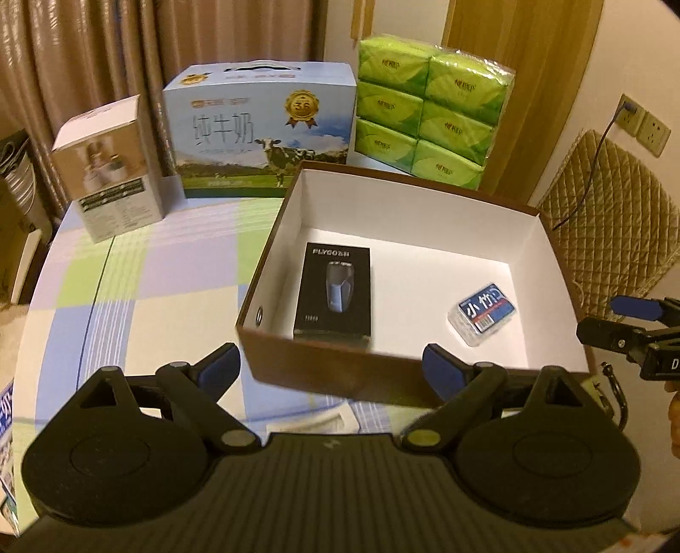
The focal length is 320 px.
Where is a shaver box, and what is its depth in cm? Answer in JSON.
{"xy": [334, 300], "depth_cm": 33.8}
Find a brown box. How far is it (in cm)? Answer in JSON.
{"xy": [437, 240], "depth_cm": 44.9}
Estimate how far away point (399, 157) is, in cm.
57.7
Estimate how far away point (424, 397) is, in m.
0.28
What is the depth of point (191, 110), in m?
0.38
